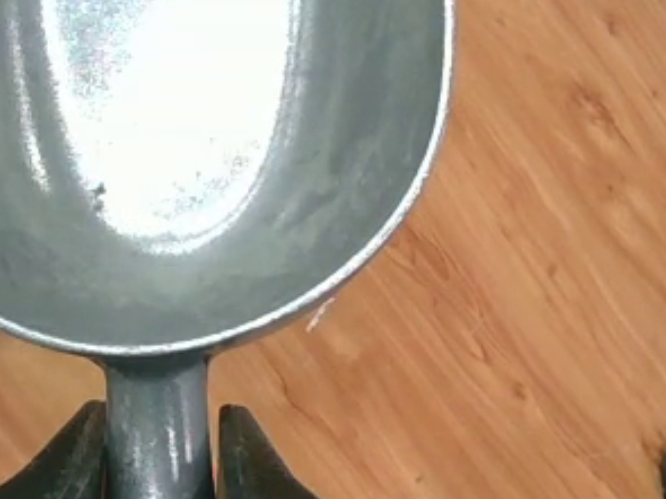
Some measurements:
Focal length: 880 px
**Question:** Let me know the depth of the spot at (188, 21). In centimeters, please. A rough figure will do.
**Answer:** 15 centimetres.

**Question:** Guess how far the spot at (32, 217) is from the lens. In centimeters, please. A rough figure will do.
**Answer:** 13 centimetres.

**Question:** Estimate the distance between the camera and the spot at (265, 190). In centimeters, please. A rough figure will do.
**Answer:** 14 centimetres.

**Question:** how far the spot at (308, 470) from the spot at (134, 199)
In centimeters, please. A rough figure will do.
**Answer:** 35 centimetres.

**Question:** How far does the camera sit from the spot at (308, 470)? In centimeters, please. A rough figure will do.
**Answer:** 47 centimetres.

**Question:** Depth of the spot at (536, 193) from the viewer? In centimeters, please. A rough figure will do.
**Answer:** 59 centimetres.

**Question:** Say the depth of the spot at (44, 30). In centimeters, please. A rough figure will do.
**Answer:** 14 centimetres.

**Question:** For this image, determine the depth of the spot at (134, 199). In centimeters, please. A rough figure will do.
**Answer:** 14 centimetres.

